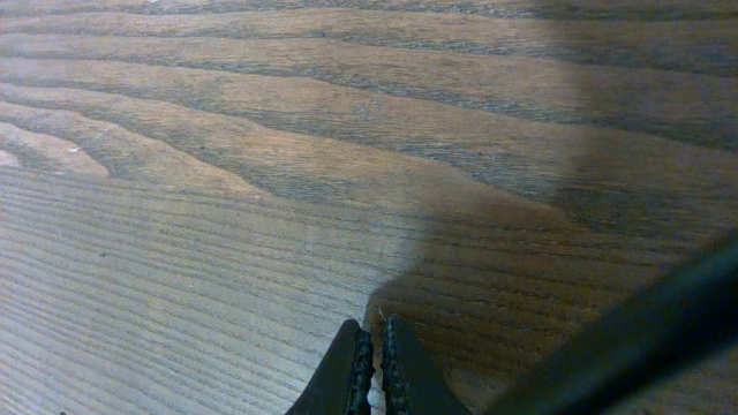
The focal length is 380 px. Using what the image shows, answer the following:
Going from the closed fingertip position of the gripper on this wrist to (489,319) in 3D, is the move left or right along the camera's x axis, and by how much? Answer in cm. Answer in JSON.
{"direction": "right", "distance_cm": 2.9}

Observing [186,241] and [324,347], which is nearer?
[324,347]

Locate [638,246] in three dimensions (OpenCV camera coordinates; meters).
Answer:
(0.057, 0.008, 0.080)

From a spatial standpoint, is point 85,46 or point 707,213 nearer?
point 707,213

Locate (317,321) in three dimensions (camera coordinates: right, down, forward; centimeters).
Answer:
(-1.5, 3.2, 10.6)

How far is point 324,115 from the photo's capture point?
11.0 cm

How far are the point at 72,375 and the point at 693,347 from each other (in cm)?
19.5

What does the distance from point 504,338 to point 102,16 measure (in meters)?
0.190

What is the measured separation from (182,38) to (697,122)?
15.3cm

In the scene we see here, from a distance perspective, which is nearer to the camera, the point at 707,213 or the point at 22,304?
the point at 707,213

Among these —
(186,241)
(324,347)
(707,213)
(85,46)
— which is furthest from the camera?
(85,46)

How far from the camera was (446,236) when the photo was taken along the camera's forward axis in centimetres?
9.4

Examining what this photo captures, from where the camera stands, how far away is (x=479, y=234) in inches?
3.61

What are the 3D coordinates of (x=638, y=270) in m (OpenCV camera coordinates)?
(0.057, 0.013, 0.079)

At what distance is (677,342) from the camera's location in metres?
0.077

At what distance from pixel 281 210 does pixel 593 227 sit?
0.269ft

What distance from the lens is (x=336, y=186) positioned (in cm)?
10.7

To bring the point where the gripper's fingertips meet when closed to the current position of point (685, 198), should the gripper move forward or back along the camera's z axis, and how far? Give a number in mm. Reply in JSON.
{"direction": "back", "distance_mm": 18}

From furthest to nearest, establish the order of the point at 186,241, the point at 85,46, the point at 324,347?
the point at 85,46 > the point at 186,241 > the point at 324,347

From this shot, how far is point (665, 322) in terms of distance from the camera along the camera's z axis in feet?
0.255

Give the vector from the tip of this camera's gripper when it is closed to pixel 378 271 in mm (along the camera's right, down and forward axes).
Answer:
(3, -17, 5)

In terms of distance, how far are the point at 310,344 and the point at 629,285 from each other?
8.0cm

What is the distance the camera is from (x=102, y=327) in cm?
13.7

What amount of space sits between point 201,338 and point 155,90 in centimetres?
9.0

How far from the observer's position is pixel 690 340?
7.6 cm

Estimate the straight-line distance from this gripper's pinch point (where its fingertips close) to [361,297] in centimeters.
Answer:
1.1

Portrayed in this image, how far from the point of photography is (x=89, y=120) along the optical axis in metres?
0.149
